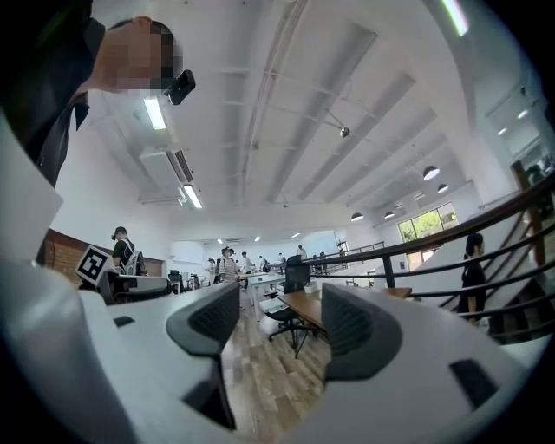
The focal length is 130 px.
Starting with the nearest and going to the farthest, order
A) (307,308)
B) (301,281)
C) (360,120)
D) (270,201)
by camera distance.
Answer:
(307,308), (301,281), (360,120), (270,201)

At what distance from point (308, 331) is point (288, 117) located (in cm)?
369.4

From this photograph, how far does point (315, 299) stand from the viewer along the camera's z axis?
92.7 centimetres

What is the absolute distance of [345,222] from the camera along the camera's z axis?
19.229ft

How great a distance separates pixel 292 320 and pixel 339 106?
12.639 feet

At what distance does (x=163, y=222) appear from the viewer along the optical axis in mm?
3581

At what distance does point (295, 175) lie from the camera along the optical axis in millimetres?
4093

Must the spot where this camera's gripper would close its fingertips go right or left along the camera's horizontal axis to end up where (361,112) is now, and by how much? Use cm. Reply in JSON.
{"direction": "right", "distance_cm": 187.0}

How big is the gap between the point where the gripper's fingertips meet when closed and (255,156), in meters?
3.22

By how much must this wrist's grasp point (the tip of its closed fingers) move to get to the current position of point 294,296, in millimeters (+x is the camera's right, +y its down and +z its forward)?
(171, 694, 1024)

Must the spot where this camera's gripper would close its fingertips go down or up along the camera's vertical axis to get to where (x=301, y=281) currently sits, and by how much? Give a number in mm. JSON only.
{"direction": "down", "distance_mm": 850}

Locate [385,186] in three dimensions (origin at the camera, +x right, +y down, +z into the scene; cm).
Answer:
(456.1, -131.5, 449.4)

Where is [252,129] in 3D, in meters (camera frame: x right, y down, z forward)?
(-0.446, -1.613, 2.092)

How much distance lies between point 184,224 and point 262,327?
4168 millimetres

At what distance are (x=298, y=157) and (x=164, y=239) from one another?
489.4cm

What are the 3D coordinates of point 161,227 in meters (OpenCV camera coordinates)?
(-3.803, 0.317, 3.460)

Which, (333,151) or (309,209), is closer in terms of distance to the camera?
(333,151)

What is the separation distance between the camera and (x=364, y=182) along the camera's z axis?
4.46 metres

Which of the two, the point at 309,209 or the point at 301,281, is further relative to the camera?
the point at 309,209

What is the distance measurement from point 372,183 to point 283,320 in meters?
5.69

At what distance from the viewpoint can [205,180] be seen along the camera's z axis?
129.52 inches

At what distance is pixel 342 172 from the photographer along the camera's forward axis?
412.1cm

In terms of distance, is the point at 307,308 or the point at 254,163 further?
the point at 254,163

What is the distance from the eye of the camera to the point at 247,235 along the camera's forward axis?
469.6 centimetres

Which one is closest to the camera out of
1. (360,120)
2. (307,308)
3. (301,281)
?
(307,308)

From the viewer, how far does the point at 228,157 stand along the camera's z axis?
2.79 m

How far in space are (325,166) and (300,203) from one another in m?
2.07
